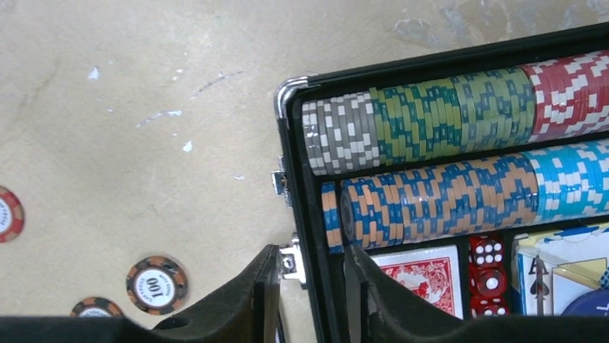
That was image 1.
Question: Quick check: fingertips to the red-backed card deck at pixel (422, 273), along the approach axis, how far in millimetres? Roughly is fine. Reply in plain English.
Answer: Still 25 mm.

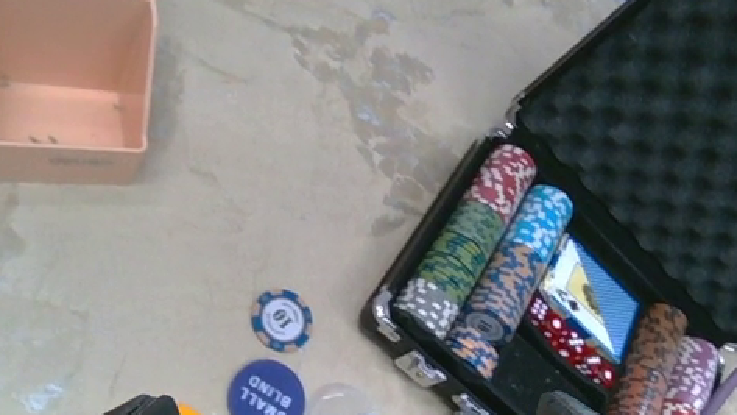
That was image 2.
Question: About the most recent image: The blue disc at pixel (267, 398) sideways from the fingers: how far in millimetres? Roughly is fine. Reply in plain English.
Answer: Best guess: 63 mm left.

